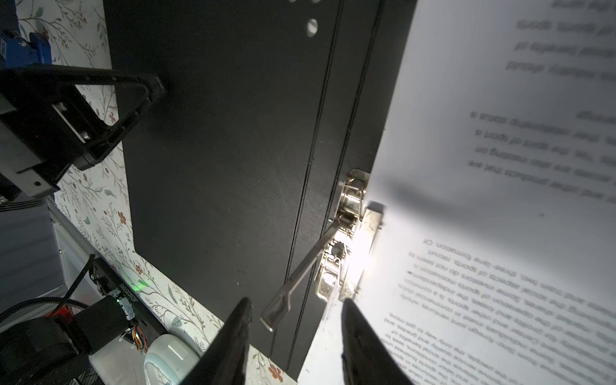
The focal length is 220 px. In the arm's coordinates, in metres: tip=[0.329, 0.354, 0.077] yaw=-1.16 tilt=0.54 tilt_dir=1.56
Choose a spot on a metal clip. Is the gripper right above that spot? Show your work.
Metal clip: at (346, 234)
Where the gripper would land: (338, 245)
Gap right in the image ≈ 0.006 m
Gap up in the image ≈ 0.011 m
Image right, in the arm's axes = (cos(yaw), sin(yaw)) = (cos(-1.16), sin(-1.16)) = (0.399, -0.917)
Image up, in the arm's axes = (-sin(yaw), cos(yaw)) = (0.917, 0.399)
Move = gap right × image right + gap up × image up = 0.006 × (0.399, -0.917) + 0.011 × (0.917, 0.399) = (0.012, -0.001) m
Target = tip + move = (0.329, 0.354) + (0.012, -0.001) = (0.341, 0.353) m
Length of the move = √(0.012² + (-0.001)²) = 0.012 m
Lined up (within 0.02 m)? 0.012 < 0.02, so yes
